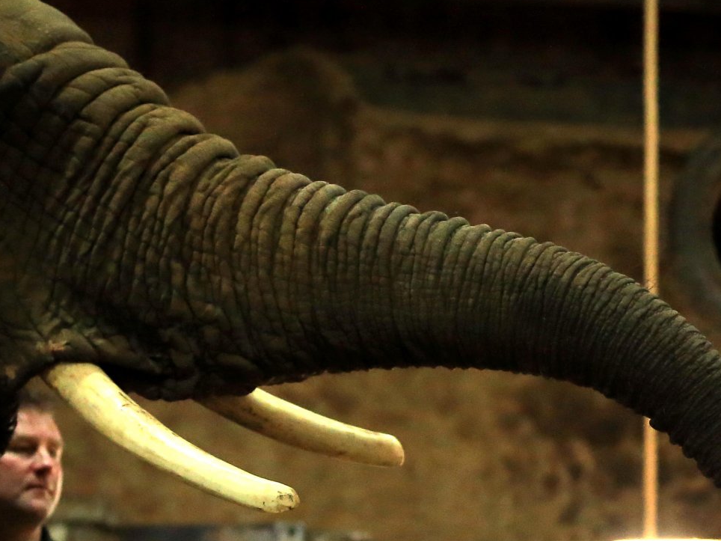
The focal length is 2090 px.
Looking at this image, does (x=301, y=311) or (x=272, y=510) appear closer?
(x=272, y=510)

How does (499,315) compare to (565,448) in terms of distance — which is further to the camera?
(565,448)

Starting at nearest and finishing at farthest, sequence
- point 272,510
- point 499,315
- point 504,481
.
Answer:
1. point 272,510
2. point 499,315
3. point 504,481

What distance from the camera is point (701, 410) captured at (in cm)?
245

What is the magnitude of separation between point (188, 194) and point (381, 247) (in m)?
0.27

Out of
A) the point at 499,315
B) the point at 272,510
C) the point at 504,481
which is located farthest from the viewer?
the point at 504,481

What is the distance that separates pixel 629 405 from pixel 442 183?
5701 mm

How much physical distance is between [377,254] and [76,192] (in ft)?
1.32

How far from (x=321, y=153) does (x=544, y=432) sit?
1.41 m

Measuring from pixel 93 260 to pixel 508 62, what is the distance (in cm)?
588

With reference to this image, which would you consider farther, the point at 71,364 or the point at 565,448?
the point at 565,448

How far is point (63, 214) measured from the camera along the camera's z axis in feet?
8.82

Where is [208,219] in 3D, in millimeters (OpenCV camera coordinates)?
(-191, -64, 2655)

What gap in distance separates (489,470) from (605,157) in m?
1.32

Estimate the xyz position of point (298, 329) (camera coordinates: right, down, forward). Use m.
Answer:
(-0.08, 0.07, 2.60)

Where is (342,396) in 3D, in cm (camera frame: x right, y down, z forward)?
(-7, 48, 803)

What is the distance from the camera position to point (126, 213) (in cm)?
268

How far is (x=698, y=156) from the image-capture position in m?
6.48

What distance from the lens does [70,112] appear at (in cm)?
270

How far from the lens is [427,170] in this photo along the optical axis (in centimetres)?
815

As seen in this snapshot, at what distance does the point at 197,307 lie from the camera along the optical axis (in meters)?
2.63

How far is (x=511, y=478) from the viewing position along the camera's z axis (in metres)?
8.20

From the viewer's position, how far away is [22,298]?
105 inches
